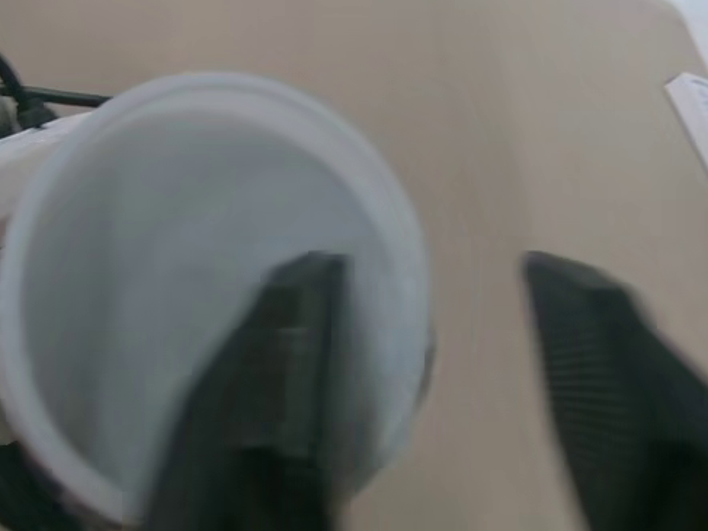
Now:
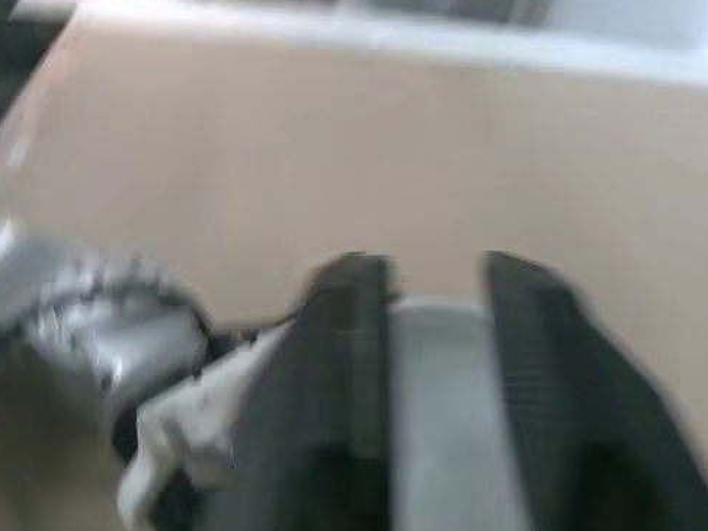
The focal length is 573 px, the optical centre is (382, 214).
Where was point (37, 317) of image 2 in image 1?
out of view
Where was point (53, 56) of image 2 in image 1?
out of view
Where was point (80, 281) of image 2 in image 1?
out of view
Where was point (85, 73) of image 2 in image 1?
out of view
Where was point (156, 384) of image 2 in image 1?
out of view
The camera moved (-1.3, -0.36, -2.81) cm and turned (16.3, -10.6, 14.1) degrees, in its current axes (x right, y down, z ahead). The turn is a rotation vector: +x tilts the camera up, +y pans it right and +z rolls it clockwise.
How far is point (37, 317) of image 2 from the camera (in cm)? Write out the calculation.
In image 1: out of view, so can't triangulate
Estimated depth: about 20.9 cm
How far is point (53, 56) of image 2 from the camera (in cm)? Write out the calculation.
In image 1: out of view, so can't triangulate
Estimated depth: about 51.1 cm
